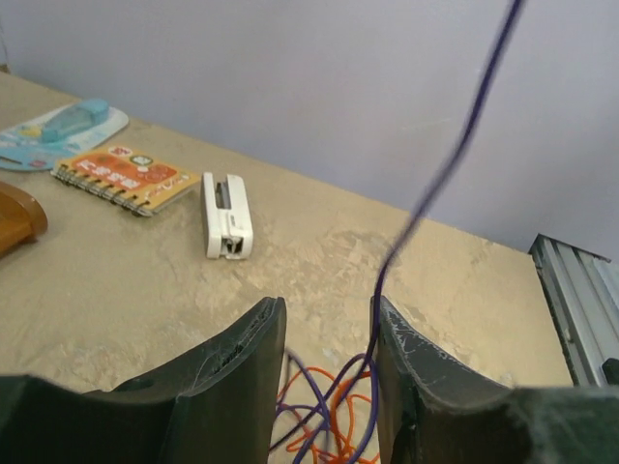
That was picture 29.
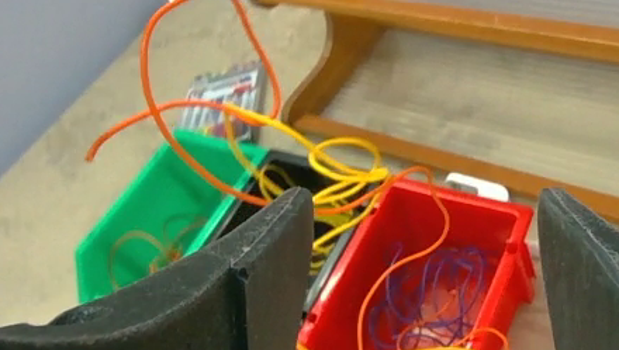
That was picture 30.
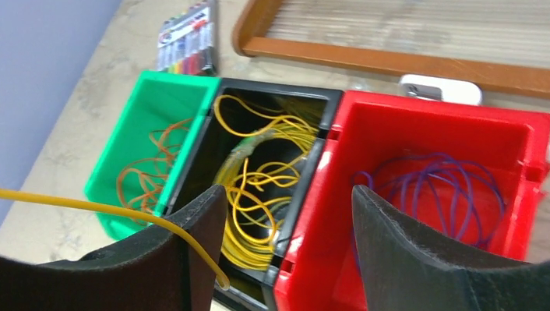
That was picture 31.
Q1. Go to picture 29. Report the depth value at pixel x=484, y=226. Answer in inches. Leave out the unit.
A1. 20.7

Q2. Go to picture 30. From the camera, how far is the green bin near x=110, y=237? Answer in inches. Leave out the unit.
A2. 22.9

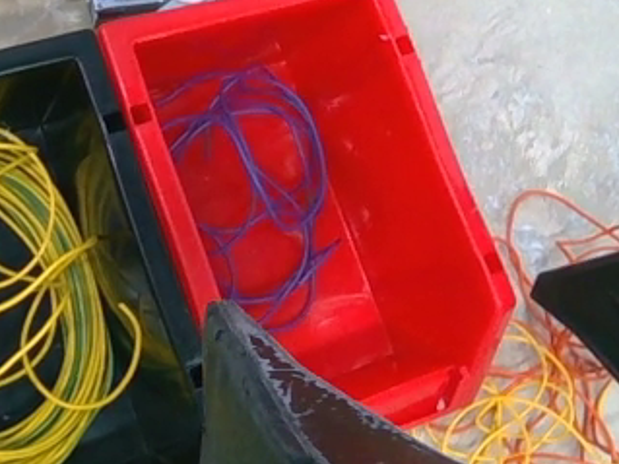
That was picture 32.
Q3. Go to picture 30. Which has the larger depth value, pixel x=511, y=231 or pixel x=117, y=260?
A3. pixel x=117, y=260

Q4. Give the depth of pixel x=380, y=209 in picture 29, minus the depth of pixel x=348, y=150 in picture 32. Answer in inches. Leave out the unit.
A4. 4.7

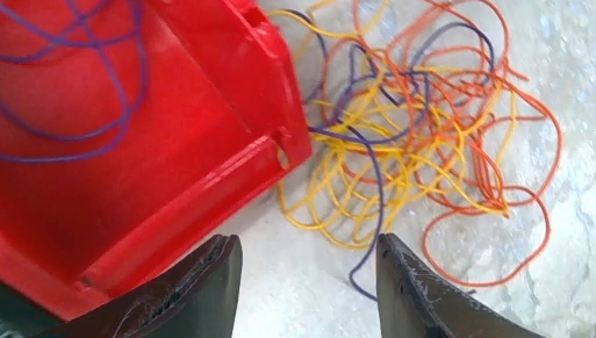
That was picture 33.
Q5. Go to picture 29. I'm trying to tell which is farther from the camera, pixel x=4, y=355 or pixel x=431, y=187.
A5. pixel x=431, y=187

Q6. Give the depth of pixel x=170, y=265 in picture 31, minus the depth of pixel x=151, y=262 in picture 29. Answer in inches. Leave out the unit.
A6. -10.1

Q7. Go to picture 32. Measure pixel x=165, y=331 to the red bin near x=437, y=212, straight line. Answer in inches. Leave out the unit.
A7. 4.8

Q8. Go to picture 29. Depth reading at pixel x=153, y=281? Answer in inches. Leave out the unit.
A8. 12.8

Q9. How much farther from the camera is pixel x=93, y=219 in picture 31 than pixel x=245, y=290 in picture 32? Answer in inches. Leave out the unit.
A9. 3.3

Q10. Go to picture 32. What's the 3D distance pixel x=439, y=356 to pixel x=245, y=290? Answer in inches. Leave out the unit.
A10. 3.3

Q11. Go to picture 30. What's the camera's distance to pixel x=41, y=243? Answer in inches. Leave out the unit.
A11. 28.7

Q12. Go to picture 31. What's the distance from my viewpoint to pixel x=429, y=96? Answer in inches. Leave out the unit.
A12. 10.3

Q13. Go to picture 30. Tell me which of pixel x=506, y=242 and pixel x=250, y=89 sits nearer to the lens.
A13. pixel x=506, y=242

